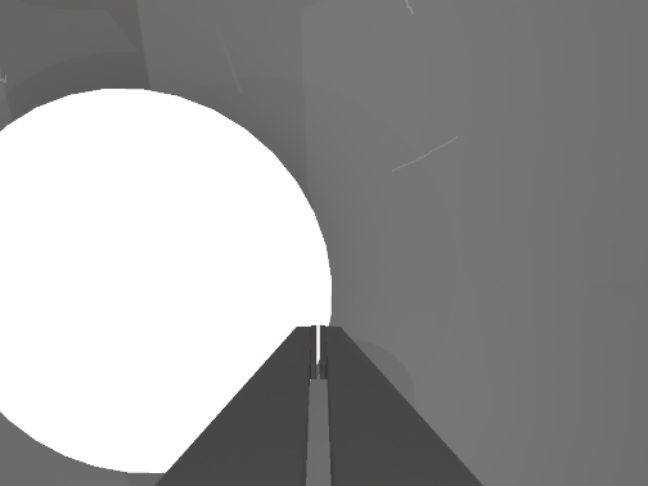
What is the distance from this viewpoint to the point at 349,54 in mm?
180

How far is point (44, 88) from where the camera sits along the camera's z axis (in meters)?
0.182

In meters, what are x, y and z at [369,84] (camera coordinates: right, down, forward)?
(0.017, -0.058, 0.181)

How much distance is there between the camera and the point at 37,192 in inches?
7.00

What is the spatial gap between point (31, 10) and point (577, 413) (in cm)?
26.0

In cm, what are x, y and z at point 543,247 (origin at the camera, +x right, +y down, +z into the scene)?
(8.4, 0.2, 19.1)

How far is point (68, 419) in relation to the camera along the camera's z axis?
0.613 ft

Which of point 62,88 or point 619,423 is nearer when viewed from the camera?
point 62,88

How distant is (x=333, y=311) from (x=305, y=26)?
10.7 cm

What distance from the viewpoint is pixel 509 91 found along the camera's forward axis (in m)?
0.181

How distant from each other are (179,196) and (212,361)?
6.6 centimetres

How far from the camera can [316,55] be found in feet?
0.590

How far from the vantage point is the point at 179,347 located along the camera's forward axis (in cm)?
19.4

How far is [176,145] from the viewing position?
0.173 meters

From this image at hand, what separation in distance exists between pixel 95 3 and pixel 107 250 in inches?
3.53
